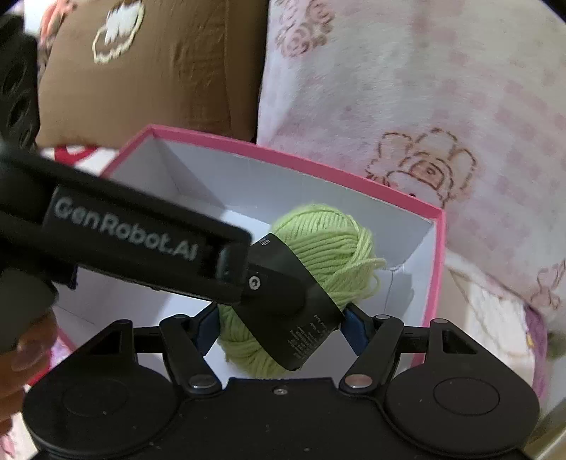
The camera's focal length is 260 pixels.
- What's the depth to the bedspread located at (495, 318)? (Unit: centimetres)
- Estimated at 22.0 centimetres.
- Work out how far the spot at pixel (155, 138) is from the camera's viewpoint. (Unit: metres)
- That's 0.242 metres.
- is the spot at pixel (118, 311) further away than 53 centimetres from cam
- no
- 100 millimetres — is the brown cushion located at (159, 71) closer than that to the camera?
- no
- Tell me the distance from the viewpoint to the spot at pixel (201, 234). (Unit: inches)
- The depth is 2.6 inches.
